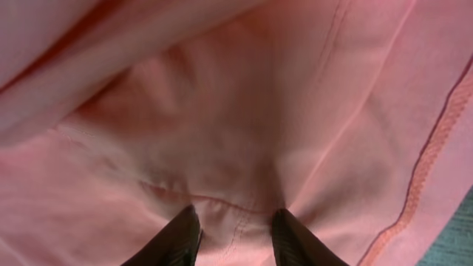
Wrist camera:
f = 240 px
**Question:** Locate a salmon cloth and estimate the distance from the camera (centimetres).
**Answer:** (244,133), 9 cm

